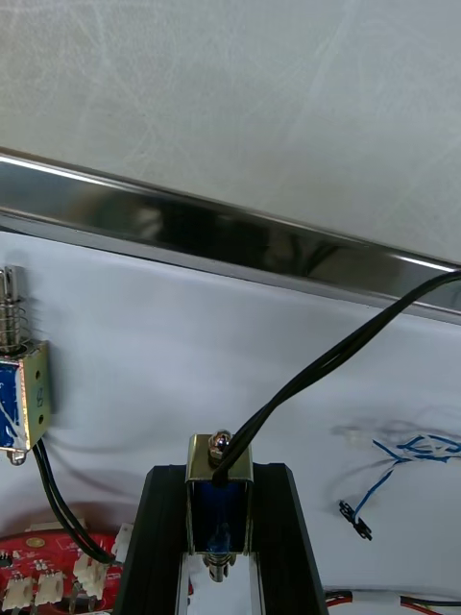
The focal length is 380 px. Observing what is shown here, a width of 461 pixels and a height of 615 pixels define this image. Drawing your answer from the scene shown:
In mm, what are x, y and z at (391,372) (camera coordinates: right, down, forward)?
(59, 26, 130)

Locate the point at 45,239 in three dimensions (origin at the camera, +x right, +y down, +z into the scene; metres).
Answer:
(-0.047, -0.016, 0.102)

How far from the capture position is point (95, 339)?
0.374 feet

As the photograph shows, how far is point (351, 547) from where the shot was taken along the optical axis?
16.4cm

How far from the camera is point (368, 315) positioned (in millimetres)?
121

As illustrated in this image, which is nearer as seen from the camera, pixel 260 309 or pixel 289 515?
pixel 289 515

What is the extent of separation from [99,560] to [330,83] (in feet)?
0.538

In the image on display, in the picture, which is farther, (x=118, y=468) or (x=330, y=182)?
(x=118, y=468)

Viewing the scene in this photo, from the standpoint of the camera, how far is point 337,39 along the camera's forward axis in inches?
3.69

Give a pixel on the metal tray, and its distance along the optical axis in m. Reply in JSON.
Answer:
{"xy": [193, 232], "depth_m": 0.078}

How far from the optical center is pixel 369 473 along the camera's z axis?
14.8 cm

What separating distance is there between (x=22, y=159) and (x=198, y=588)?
0.183 m

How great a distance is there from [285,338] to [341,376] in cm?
2.6

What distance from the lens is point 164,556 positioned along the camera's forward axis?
7.4cm

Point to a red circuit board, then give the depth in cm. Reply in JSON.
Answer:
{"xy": [39, 578], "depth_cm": 13.2}

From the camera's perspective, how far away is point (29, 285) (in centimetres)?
10.6

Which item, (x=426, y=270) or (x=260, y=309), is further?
(x=260, y=309)

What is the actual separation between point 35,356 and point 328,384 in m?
0.094

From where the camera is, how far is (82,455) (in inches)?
5.12
